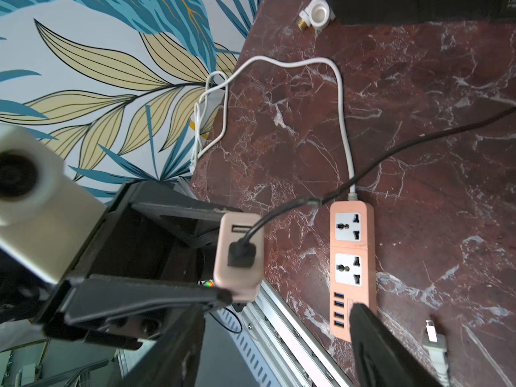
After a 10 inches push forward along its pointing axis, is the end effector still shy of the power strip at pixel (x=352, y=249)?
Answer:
no
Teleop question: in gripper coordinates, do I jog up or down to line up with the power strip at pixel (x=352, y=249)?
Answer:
down
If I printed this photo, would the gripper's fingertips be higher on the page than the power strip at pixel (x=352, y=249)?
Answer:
no
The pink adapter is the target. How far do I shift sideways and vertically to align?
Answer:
left by 0.8 inches / up by 0.0 inches
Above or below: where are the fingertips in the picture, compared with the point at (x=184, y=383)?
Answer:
above
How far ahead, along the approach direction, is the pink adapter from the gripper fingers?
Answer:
approx. 0.7 inches
